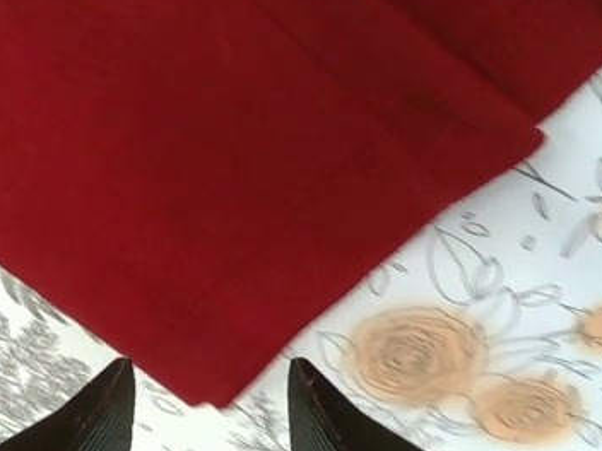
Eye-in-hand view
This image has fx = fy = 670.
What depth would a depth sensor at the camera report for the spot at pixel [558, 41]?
Around 15.1 cm
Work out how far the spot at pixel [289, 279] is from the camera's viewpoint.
Around 18.7 cm
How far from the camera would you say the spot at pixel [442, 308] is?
Around 19.3 cm
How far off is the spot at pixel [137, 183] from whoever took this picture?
Around 17.2 cm
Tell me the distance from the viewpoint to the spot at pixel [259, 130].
Around 16.4 cm
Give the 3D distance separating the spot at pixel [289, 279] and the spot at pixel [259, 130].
Around 4.4 cm
